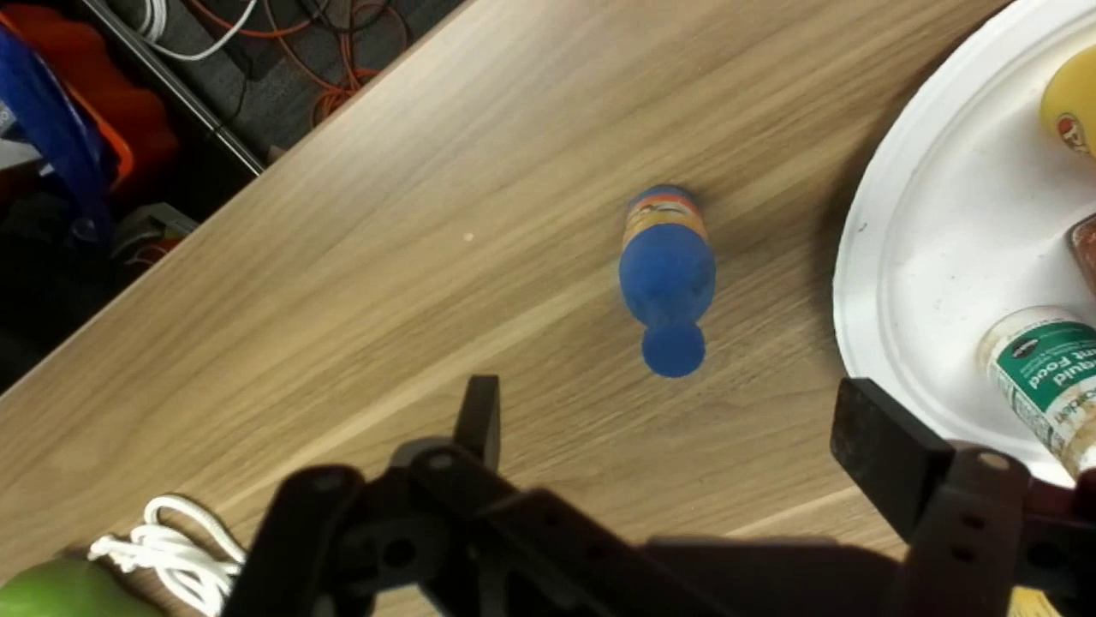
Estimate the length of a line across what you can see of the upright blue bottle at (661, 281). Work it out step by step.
Physical span: about 3.1 cm
Edge pixels: (619, 281), (716, 281)
Span in the image = 716 - 619 = 97 px
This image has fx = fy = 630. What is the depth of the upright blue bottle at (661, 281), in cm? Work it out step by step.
Depth = focal length * physical span / span in the image = 630 * 3.1 / 97 = 20.1 cm
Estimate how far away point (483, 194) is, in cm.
27.4
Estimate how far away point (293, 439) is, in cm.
35.3
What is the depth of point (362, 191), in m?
0.28
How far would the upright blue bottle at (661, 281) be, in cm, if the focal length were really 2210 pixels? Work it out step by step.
Depth = focal length * physical span / span in the image = 2210 * 3.1 / 97 = 70.6 cm
